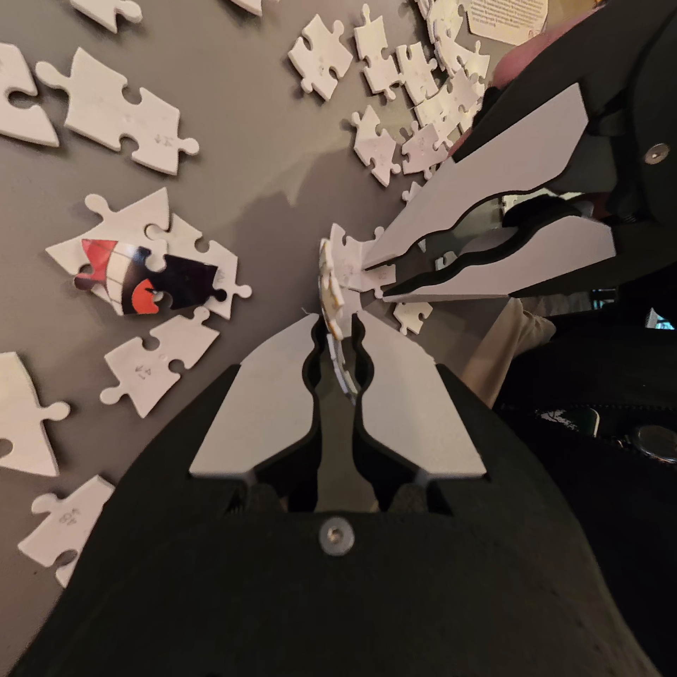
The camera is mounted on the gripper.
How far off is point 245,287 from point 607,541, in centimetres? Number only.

25.5

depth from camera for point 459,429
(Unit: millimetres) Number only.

72

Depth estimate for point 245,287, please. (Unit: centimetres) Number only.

12.3

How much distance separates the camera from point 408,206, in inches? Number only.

5.2

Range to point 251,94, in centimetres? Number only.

12.2

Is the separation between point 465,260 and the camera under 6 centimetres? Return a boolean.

false

